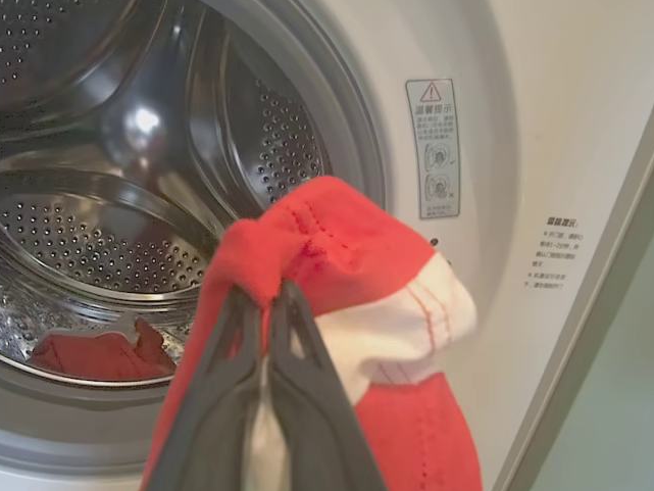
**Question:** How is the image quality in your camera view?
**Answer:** The scene is well lit with bright reflections on the metal, but fine details look soft and smeared.

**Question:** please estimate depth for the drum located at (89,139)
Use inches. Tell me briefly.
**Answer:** Maybe 21.7 in.

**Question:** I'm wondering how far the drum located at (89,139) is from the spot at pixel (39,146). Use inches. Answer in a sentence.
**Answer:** It comes to 2.2 in.

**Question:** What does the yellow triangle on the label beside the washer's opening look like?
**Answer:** The triangle is red, not yellow.

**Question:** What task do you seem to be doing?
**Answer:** Loading or unloading laundry at a washing machine.

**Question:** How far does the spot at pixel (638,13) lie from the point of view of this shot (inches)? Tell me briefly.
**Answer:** Roughly 10.2 in from the viewpoint.

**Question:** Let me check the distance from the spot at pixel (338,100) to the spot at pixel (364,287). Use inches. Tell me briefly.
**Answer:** Just about 6.9 in.

